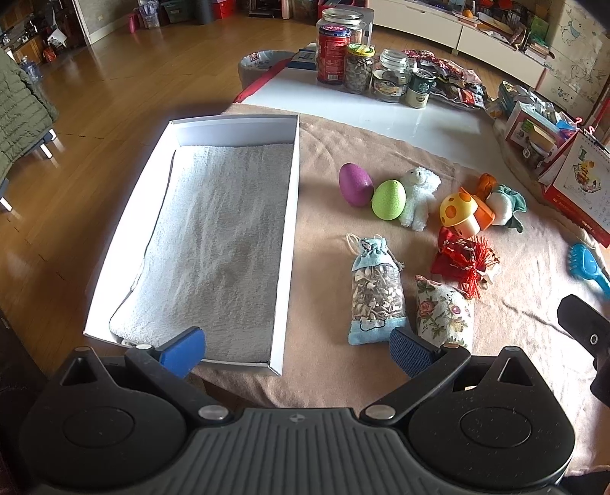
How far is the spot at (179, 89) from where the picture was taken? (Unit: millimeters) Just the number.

1189

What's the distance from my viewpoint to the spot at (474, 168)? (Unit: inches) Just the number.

19.3

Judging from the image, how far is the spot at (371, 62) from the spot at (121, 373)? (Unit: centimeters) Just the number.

71.1

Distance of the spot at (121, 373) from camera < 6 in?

Yes

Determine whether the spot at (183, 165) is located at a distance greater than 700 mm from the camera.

No

